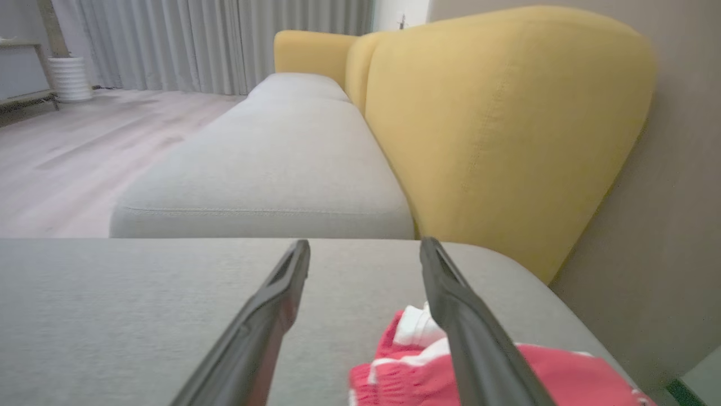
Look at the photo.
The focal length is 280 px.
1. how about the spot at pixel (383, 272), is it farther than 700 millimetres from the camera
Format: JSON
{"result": false}
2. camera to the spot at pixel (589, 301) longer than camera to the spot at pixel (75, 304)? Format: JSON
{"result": true}
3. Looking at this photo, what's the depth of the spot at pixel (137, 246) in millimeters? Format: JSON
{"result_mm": 322}
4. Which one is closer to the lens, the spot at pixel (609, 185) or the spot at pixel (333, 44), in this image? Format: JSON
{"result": "spot at pixel (609, 185)"}
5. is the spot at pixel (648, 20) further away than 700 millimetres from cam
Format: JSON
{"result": false}
